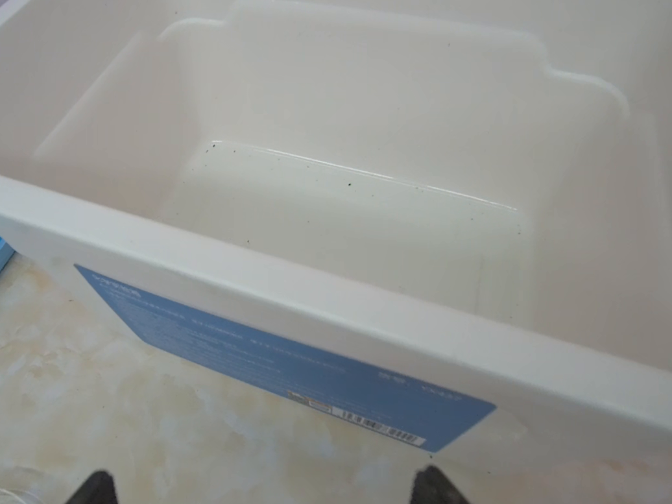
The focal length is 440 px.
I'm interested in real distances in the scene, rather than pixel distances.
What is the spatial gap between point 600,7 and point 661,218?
0.116 metres

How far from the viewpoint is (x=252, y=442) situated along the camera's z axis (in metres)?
0.257

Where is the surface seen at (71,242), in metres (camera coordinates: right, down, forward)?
(-0.083, -0.003, 0.124)

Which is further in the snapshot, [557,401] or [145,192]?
[145,192]

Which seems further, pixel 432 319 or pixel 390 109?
pixel 390 109

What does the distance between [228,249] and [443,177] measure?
10.39 inches

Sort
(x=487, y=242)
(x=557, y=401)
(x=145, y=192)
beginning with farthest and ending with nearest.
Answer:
(x=487, y=242) > (x=145, y=192) > (x=557, y=401)

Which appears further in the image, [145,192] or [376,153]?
[376,153]

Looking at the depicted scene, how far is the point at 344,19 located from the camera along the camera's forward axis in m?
0.285

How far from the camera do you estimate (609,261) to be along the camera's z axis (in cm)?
23.7

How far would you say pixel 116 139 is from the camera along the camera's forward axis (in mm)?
265

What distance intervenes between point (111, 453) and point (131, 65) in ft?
0.754

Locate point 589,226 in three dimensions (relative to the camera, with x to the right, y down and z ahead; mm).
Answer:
(135, -14, 267)

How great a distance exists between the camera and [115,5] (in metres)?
0.243

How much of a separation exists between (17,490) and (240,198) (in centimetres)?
23.5

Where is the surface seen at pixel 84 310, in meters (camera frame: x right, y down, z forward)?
(-0.183, 0.040, 0.290)

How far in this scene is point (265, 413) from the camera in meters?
0.266

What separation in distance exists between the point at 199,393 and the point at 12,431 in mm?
119

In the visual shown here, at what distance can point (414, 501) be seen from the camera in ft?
0.317

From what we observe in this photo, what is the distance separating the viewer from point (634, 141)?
0.250 metres

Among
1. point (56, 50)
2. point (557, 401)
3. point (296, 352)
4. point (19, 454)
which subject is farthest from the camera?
point (19, 454)

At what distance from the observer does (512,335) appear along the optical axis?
11.3 centimetres

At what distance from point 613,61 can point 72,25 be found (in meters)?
0.297
